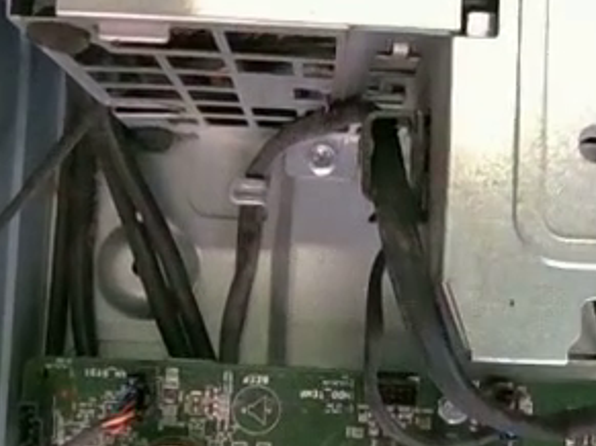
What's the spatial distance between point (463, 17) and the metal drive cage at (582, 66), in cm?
2.1
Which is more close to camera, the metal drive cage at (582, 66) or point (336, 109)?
metal drive cage at (582, 66)
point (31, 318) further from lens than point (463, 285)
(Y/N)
Y
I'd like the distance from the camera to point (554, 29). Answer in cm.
13.1
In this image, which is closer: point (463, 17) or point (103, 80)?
point (463, 17)
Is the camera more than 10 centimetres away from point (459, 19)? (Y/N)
Y
